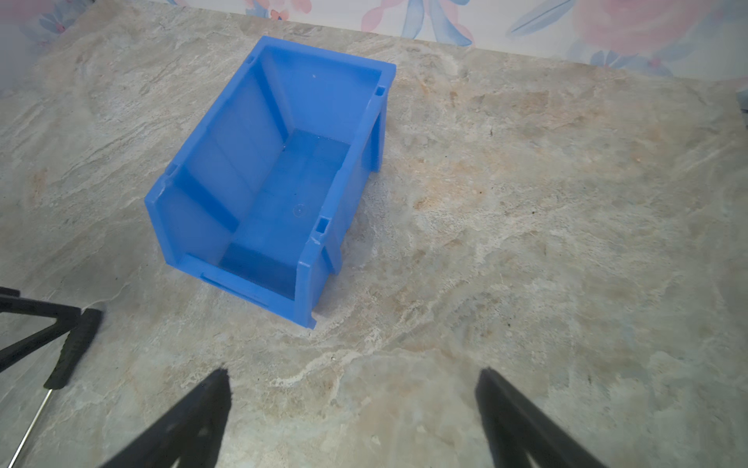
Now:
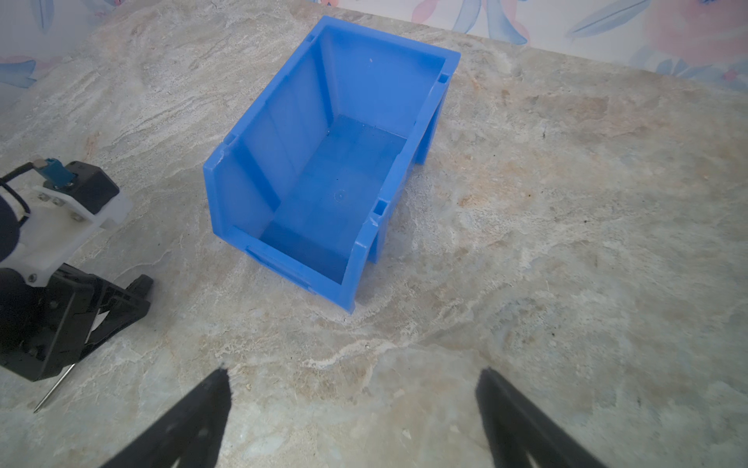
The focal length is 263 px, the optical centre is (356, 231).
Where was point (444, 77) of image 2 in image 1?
[381, 90]
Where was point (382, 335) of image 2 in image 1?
[347, 345]
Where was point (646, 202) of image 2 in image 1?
[586, 189]
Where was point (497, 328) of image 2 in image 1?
[457, 325]
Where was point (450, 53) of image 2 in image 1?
[386, 65]
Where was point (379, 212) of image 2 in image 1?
[321, 230]
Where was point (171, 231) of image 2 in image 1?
[128, 263]
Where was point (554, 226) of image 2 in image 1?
[505, 219]
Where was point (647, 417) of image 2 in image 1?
[597, 392]
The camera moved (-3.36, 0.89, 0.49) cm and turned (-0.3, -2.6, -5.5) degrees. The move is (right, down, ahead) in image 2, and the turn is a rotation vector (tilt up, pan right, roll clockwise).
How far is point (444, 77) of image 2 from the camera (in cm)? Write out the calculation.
Match in image 1: (381, 90)
Lens distortion: small, but non-square pixels can throw off triangulation
Depth by eye ≈ 24.0 cm
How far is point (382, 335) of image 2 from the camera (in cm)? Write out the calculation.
Match in image 1: (347, 345)
Lens distortion: small
Without the rotation = (347, 345) rotated by (0.3, 2.6, 5.5) degrees = (348, 342)
Parallax in x = 348 − 382 = -34 px
Pixels from centre = 348 − 356 = -8 px
Depth = (focal length × move right − pixels from centre × move ahead) ÷ parallax = (263 × (-3.36) − (-8) × 0.49) ÷ (-34) = (-883.68 − (-3.92)) ÷ (-34) = -879.76 ÷ (-34) = 25.9 cm
